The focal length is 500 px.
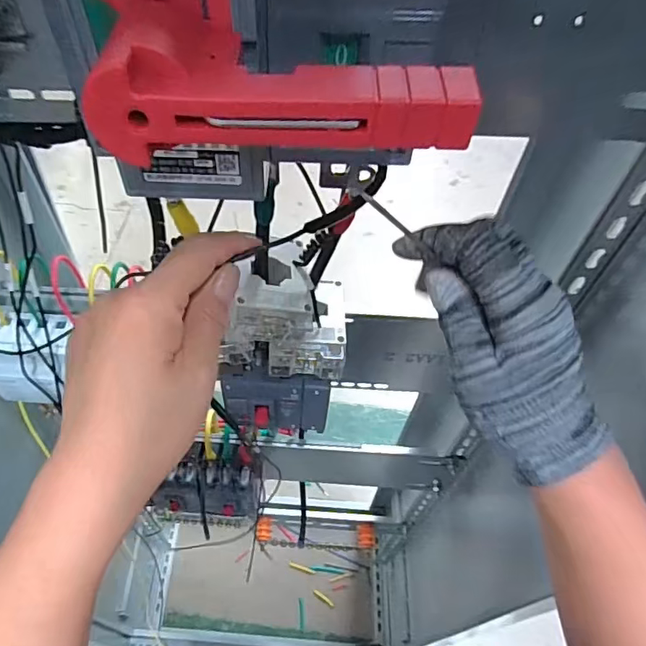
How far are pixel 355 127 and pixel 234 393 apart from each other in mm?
320

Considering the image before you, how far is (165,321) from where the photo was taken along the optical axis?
22.1cm

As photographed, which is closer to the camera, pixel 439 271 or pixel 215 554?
pixel 439 271

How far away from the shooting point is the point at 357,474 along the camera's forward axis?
113.3 cm

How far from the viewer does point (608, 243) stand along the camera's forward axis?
40.7cm

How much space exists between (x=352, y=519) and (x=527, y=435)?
754 mm

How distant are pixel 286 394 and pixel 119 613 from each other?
2.653 feet

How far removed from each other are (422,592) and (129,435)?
0.914m

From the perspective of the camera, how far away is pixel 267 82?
182 millimetres

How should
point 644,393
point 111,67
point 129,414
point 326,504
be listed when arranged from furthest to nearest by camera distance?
point 326,504
point 644,393
point 129,414
point 111,67

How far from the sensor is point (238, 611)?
1.187 m

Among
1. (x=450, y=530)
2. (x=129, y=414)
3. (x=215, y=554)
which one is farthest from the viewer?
(x=215, y=554)

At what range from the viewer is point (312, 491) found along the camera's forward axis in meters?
1.393

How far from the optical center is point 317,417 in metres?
0.487

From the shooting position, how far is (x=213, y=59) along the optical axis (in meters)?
0.187

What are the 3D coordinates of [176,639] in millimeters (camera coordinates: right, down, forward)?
(-305, 659, 983)

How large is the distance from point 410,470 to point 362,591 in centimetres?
39.1

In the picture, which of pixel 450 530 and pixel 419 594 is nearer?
pixel 450 530

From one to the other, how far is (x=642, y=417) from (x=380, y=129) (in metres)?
0.319

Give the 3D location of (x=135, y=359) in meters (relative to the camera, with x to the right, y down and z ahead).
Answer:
(-0.083, 0.017, 0.214)

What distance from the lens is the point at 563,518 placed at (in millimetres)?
272

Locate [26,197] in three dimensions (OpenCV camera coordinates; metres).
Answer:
(-0.340, -0.142, 0.554)

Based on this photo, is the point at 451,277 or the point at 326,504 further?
the point at 326,504
